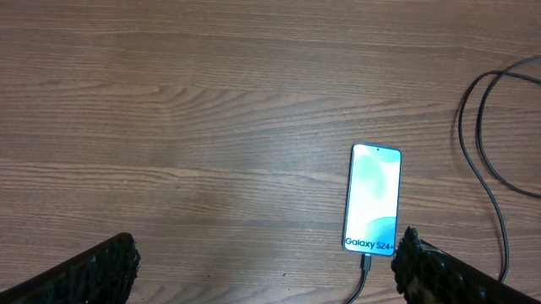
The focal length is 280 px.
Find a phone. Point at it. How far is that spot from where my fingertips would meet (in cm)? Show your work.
Where the fingertips would meet: pixel (268, 249), depth ≈ 9.5 cm
Phone: pixel (370, 222), depth ≈ 39.6 cm
Forward = object depth - fingertip depth = 39.6 - 9.5 = 30.1 cm
Right of the fingertips ≈ 14.5 cm
Down from the fingertips ≈ 6.8 cm
Straight-line distance = √(forward² + right² + down²) = √(30.1² + 14.5² + 6.8²) = 34.1 cm
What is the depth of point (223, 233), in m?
0.387
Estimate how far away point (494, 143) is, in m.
0.438
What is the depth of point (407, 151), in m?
0.425
